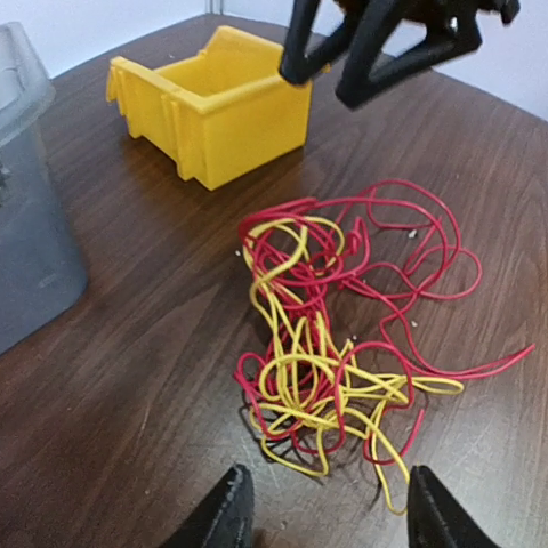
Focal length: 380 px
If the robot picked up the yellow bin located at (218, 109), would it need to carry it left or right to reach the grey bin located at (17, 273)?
Left.

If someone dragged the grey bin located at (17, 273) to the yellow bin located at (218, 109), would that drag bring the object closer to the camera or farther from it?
Farther.

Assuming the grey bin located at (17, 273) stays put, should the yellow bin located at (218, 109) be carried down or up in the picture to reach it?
Down.

